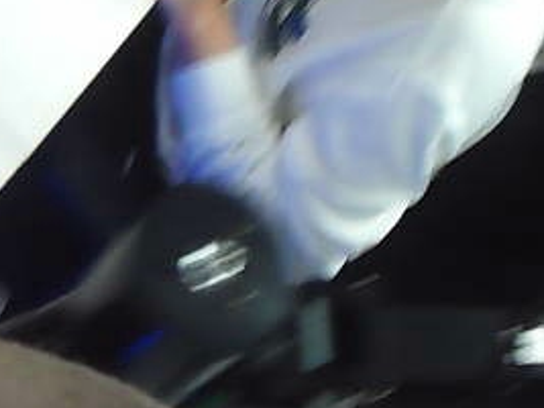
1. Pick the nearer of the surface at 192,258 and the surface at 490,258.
The surface at 192,258.
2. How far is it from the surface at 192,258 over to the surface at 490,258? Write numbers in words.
Seven hundred eleven millimetres.
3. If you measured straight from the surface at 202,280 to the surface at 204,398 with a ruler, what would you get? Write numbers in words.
Seventy-seven millimetres.
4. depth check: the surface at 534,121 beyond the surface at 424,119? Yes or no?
Yes.
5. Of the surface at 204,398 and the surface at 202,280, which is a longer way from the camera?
The surface at 204,398.
